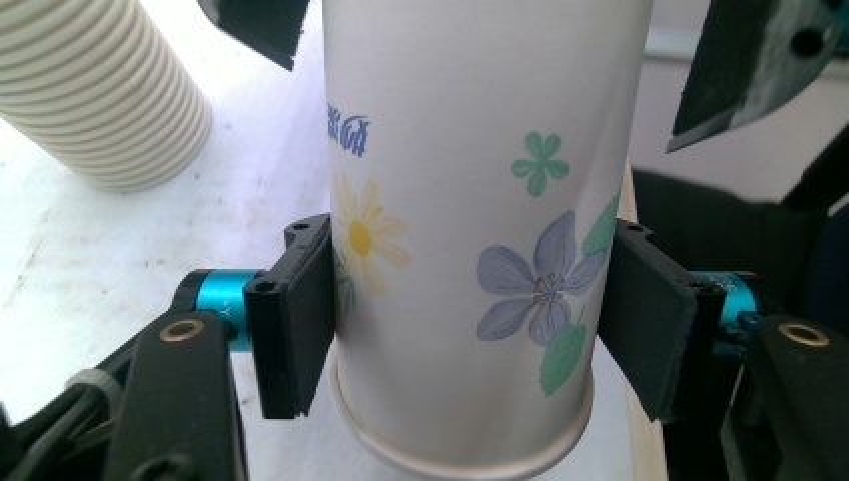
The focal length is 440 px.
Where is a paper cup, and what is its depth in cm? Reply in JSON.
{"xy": [481, 87], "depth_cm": 5.7}
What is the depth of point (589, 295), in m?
0.075
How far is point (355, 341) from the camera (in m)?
0.080
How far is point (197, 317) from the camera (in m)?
0.068
